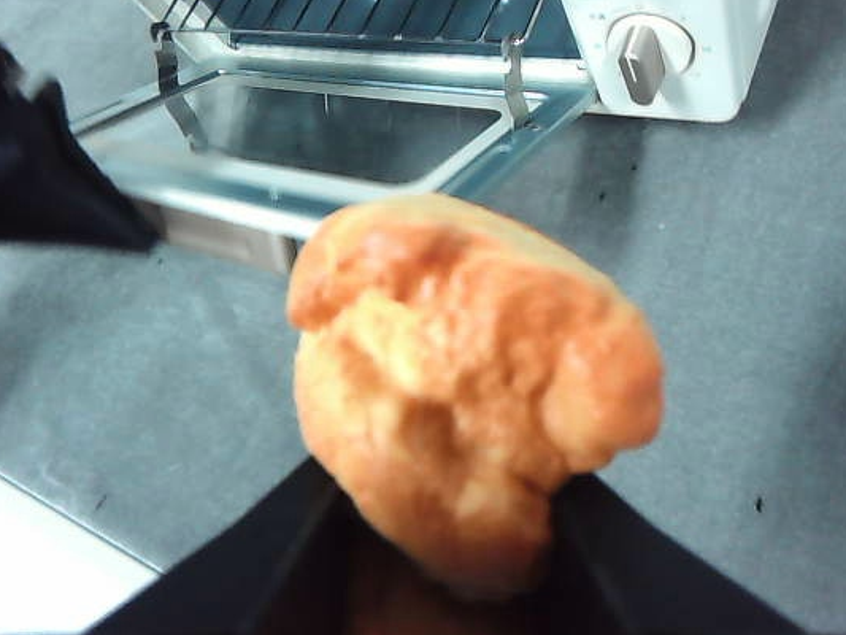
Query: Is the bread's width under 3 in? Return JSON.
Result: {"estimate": true}
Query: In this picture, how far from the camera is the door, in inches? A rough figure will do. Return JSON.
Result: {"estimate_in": 19}
